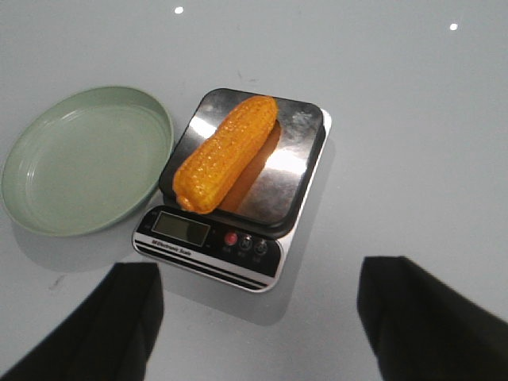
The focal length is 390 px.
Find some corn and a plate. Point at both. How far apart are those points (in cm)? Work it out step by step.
Corn: pixel (205, 178), depth ≈ 32.6 cm
Plate: pixel (87, 163), depth ≈ 44.5 cm
Gap in the image plane ≈ 14.8 cm
Depth gap = 44.5 - 32.6 = 11.9 cm
Distance = sqrt(gap in the image plane^2 + depth gap^2) = sqrt(14.8^2 + 11.9^2) = 19.0 cm
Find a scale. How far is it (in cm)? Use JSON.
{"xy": [236, 245], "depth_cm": 34.5}
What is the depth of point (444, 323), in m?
0.086
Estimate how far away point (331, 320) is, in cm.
32.3
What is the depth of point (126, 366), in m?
0.076
